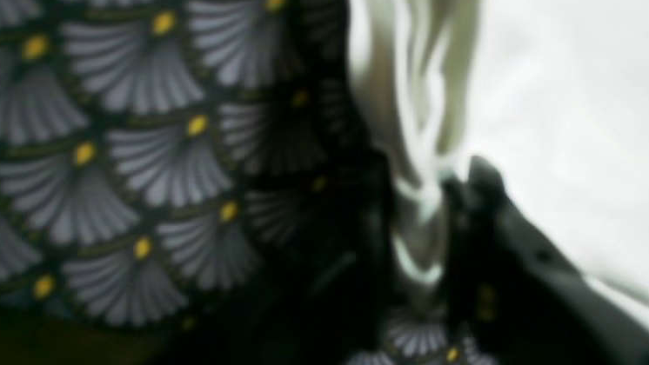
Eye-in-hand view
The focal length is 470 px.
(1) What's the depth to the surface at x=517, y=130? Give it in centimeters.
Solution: 14.9
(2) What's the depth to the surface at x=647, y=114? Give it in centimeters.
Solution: 15.7
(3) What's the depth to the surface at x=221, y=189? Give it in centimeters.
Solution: 14.8
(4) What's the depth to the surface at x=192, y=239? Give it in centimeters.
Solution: 15.1
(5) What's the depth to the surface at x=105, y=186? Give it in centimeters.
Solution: 14.3
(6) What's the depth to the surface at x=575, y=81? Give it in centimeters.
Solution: 15.0
